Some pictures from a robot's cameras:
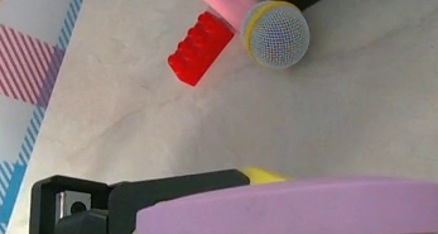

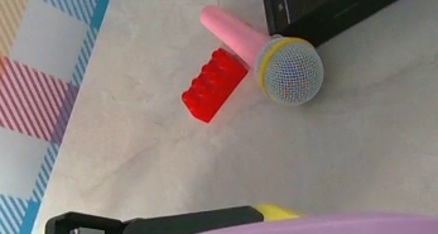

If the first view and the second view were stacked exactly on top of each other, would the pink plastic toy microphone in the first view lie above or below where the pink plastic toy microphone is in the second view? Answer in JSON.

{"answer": "above"}

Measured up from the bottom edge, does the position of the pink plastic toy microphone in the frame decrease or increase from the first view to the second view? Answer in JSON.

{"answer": "decrease"}

